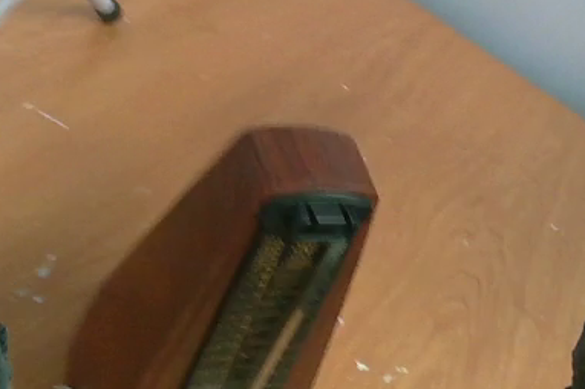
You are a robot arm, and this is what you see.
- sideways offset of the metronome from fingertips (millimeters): left: 28
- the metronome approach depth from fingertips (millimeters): 76
